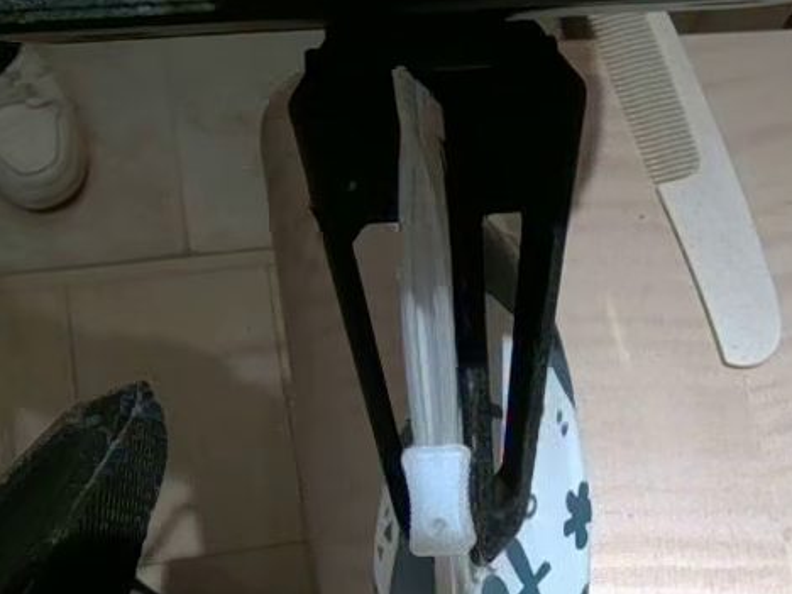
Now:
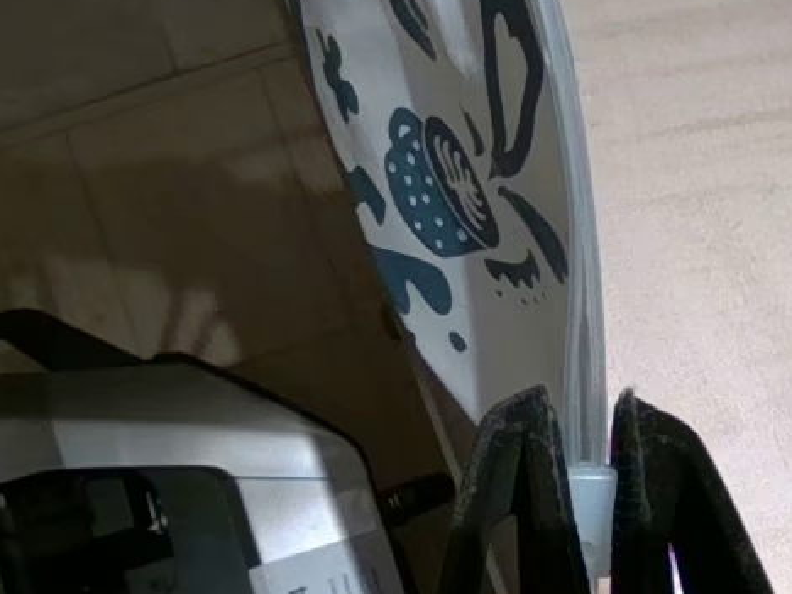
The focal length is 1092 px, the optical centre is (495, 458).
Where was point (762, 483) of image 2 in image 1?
out of view
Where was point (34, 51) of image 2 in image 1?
[54, 203]
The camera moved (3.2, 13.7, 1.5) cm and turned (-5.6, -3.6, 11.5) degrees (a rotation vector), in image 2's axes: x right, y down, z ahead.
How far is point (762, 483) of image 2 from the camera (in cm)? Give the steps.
Same point in image 1: out of view, so can't triangulate
Depth by eye ≈ 26.7 cm
